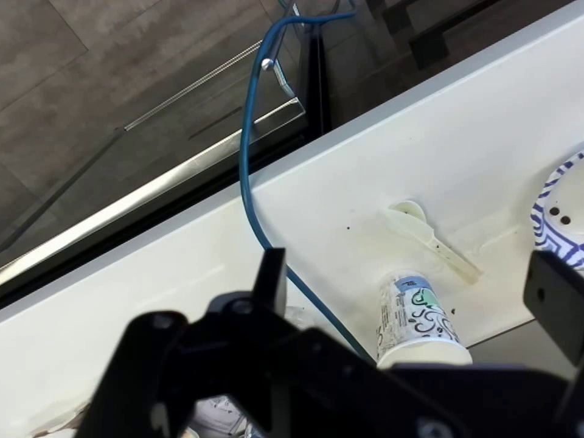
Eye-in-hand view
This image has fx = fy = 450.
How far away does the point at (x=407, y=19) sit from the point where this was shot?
67.9 centimetres.
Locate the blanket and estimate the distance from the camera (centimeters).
Not found.
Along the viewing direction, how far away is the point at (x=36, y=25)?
118.6 centimetres.
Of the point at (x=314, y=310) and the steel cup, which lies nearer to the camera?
Not found.
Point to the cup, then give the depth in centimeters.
(x=418, y=311), 41.1 centimetres
